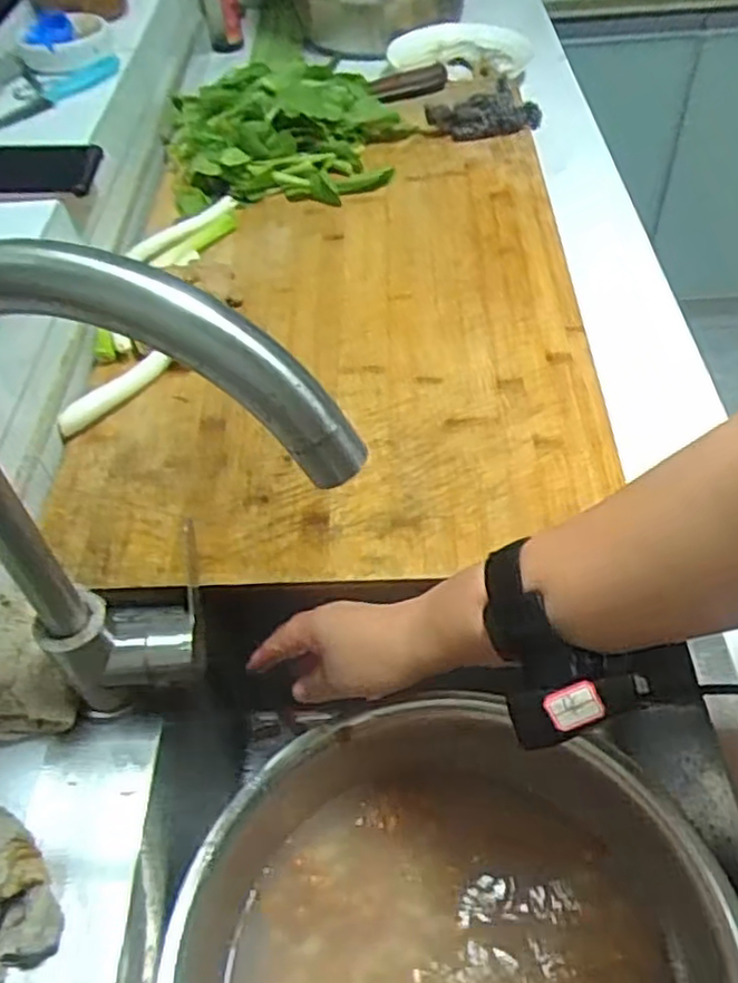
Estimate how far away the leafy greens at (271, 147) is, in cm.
88.3
